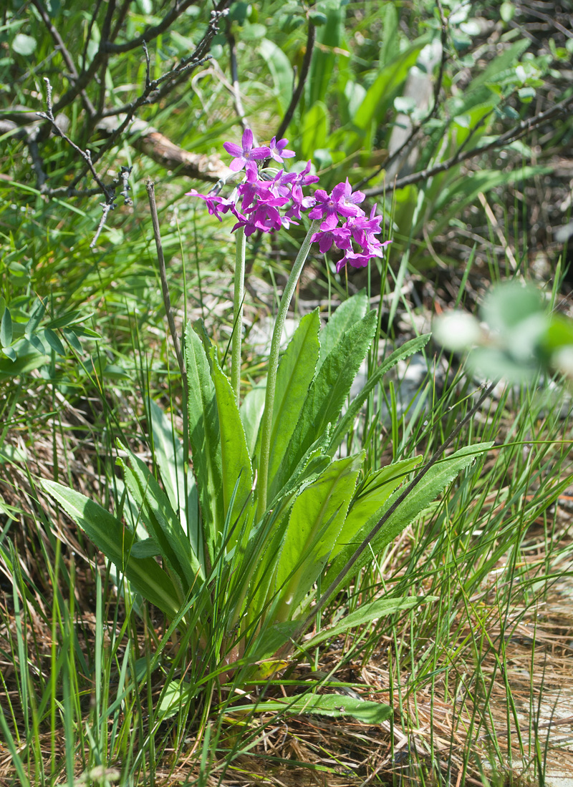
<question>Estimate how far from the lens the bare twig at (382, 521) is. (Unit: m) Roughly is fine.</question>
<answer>0.49 m from the camera.</answer>
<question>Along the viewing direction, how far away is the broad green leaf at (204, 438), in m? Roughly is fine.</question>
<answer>The camera is 0.58 m from the broad green leaf at (204, 438).</answer>
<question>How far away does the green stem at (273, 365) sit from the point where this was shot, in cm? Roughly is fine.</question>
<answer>It's 54 cm away.</answer>
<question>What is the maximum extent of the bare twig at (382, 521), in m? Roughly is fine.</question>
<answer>My estimate is 0.21 m.</answer>
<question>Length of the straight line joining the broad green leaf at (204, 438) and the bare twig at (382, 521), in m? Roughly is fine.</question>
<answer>They're about 0.16 m apart.</answer>
